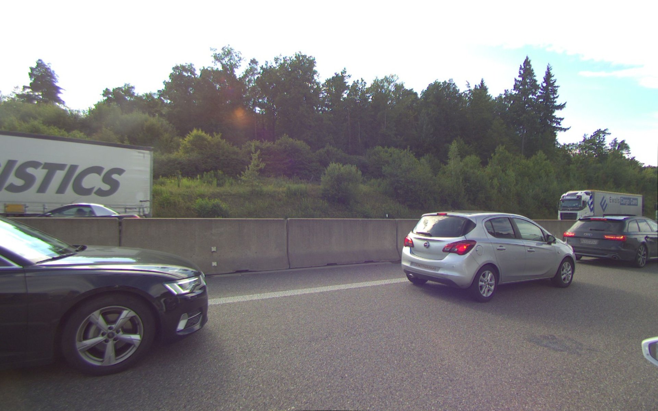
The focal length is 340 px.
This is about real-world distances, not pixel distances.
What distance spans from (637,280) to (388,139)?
6267 centimetres

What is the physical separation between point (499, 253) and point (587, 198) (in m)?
42.2

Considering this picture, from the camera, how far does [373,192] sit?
3955cm

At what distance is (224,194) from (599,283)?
2755cm

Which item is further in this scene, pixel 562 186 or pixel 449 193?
pixel 562 186

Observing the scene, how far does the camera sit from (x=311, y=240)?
8.73 metres

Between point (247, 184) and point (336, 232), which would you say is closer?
point (336, 232)

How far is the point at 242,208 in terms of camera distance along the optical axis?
1140 inches

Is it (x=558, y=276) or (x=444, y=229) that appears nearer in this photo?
(x=444, y=229)

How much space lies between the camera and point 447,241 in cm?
579

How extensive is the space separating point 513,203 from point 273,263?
4912 centimetres

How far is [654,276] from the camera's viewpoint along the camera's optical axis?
7.98 meters

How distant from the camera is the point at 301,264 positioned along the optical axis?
27.6 feet

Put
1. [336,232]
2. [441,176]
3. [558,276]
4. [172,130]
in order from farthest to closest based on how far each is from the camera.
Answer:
[172,130] → [441,176] → [336,232] → [558,276]

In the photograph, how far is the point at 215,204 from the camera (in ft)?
89.4

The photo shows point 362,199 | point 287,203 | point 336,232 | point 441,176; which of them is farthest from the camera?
point 441,176

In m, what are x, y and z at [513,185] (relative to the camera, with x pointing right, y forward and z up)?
(29.03, 53.67, 3.47)

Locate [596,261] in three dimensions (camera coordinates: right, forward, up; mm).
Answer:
(7877, 10048, -1539)

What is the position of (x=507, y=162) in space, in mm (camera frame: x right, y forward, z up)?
(29833, 57406, 7425)

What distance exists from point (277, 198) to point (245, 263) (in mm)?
24916

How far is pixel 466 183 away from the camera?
4631 cm

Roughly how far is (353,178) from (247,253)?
28188 mm

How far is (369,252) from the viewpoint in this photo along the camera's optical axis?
9.50 m
